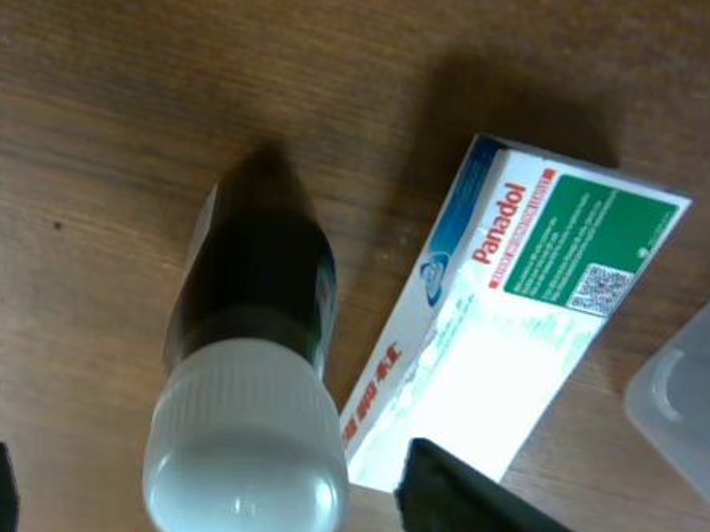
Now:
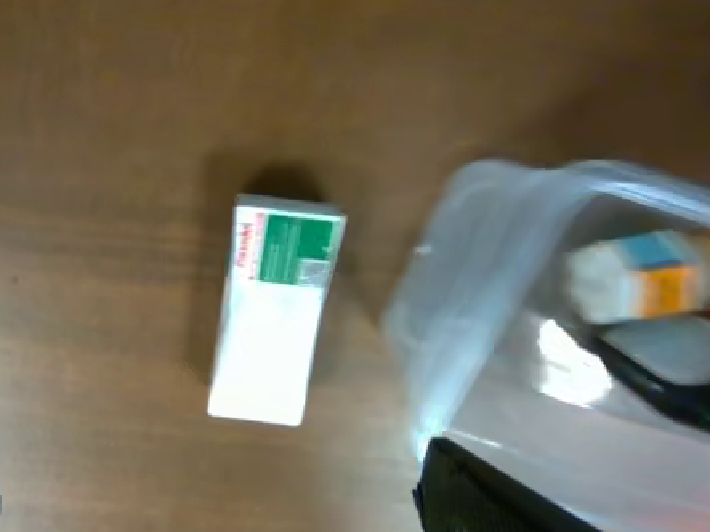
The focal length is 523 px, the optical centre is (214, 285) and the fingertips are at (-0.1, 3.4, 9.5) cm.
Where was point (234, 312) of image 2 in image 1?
[443, 339]
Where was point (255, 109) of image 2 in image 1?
out of view
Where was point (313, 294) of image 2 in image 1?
[584, 326]
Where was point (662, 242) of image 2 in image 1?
out of view
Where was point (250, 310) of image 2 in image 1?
[472, 339]
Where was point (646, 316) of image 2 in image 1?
out of view
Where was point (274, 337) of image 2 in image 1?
[494, 388]
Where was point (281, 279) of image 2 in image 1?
[540, 294]
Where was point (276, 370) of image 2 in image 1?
[474, 438]
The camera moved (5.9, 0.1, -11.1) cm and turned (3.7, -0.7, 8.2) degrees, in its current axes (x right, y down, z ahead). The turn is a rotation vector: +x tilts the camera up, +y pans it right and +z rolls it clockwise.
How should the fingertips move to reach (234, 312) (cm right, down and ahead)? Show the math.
Match in image 1: (443, 339)
Lens distortion: small
With the camera's turn undone = (443, 339) rotated by (-3.7, 0.7, -8.2) degrees = (460, 339)
Shift in x = 460 - 234 = 226 px
Pixels from centre = 460 - 214 = 246 px
Depth = (focal length · move right - pixels from centre · move ahead) / shift = (523 · 5.9 - 246 · (-11.1)) / 226 = (3085.7 - (-2730.6)) / 226 = 5816.3 / 226 = 25.7 cm
Right of the camera = (x - centre x) · depth / focal length = (234 - 214) · 25.7 / 523 = 1.0 cm
Down from the camera = (y - centre y) · depth / focal length = (312 - 285) · 25.7 / 523 = 1.3 cm
From the fingertips = (right, down, depth) - fingertips = (1.0, 1.3, 25.7) - (-0.1, 3.4, 9.5) = (1.1, -2.1, 16.2) cm
Between the fingers? no
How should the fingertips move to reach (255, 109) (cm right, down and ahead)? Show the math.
Match in image 1: out of view, so can't triangulate
Estimated depth ≈ 25.0 cm
Right of the camera = (x - centre x) · depth / focal length = (255 - 214) · 25.0 / 523 = 2.0 cm
Down from the camera = (y - centre y) · depth / focal length = (109 - 285) · 25.0 / 523 = -8.4 cm
From the fingertips = (right, down, depth) - fingertips = (2.0, -8.4, 25.0) - (-0.1, 3.4, 9.5) = (2.1, -11.8, 15.5) cm
Between the fingers? no
